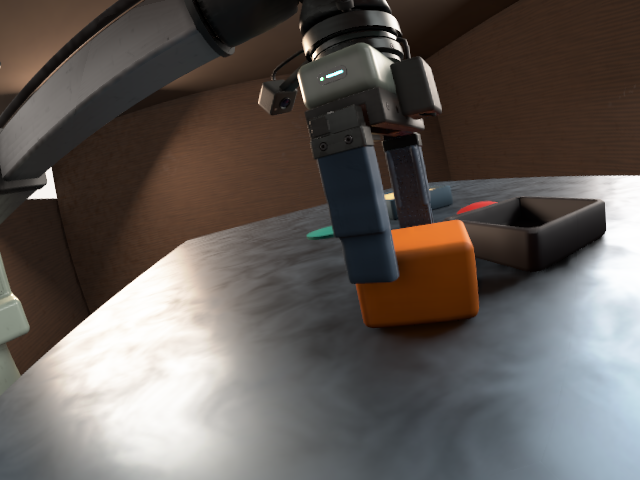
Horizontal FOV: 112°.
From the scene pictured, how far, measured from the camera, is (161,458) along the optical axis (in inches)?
4.46

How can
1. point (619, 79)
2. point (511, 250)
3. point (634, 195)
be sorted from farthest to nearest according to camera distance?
point (619, 79), point (634, 195), point (511, 250)

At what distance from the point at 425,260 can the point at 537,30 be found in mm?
2407

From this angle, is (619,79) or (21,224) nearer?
(619,79)

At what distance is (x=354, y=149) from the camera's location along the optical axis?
0.159 metres

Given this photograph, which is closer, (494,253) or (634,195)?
(494,253)

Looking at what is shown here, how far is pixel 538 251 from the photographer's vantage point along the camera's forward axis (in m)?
0.207

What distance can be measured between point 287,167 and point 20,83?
7.053ft

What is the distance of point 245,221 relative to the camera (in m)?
2.714

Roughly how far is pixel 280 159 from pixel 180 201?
923 millimetres

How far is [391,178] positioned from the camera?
10.31 inches

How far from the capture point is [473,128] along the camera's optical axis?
2.566 meters

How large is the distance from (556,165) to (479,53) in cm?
111.0

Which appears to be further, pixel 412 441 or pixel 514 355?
pixel 514 355

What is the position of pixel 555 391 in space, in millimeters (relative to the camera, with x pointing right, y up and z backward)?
(97, -62, -100)

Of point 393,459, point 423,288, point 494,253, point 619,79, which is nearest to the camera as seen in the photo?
point 393,459

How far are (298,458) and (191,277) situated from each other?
448 millimetres

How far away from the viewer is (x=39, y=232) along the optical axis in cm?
197.2

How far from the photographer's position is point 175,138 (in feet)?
8.159

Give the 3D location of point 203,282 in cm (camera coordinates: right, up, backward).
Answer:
(-16.9, -6.2, -45.2)

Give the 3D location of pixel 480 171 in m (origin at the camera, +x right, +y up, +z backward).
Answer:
(1.443, 0.616, -2.656)

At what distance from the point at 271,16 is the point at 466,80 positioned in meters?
2.859

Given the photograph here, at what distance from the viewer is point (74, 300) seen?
230.7cm
